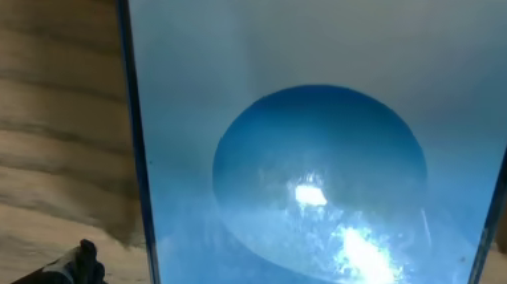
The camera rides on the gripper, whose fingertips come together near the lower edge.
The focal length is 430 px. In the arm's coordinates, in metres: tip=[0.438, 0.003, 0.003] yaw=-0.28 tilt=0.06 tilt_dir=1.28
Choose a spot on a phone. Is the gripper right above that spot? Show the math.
Phone: pixel (320, 90)
Going straight down, the gripper lands at: (305, 273)
Gap right in the picture ≈ 0.003 m
Gap up in the picture ≈ 0.045 m
Picture right, in the arm's axes = (cos(yaw), sin(yaw)) = (cos(-0.28), sin(-0.28)) = (0.961, -0.276)
Picture up, in the arm's axes = (-sin(yaw), cos(yaw)) = (0.276, 0.961)
Move = gap right * picture right + gap up * picture up = 0.003 * (0.961, -0.276) + 0.045 * (0.276, 0.961) = (0.015, 0.042) m
New position = tip + move = (0.438, 0.003) + (0.015, 0.042) = (0.453, 0.045) m
Length of the move = sqrt(0.015^2 + 0.042^2) = 0.045 m
Lined up (within 0.02 m)? 0.045 >= 0.02, so no
